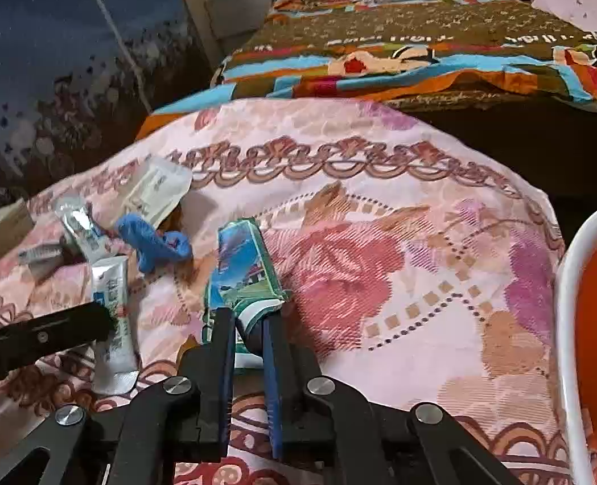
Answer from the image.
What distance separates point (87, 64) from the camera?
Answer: 85.7 centimetres.
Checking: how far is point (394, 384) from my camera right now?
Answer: 10.7 centimetres.
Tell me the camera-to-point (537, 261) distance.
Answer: 14.0 centimetres.
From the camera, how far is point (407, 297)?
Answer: 13.3 centimetres.
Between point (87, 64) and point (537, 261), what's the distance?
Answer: 119.7 centimetres.
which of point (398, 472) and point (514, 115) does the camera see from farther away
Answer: Point (514, 115).
